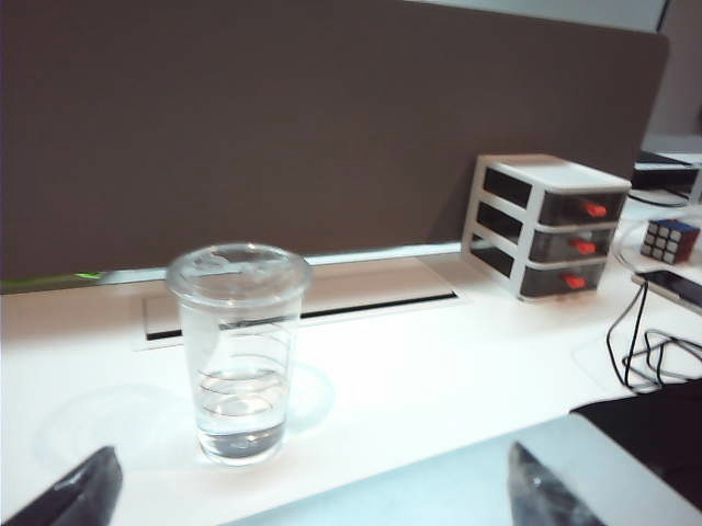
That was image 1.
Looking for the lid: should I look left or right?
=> left
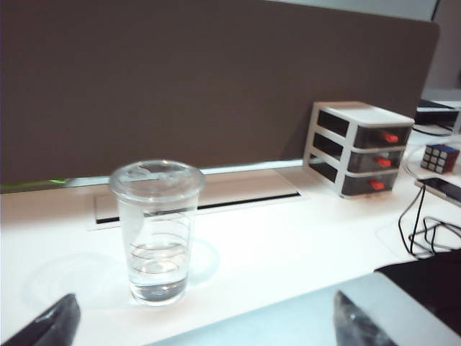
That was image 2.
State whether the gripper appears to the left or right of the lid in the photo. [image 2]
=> right
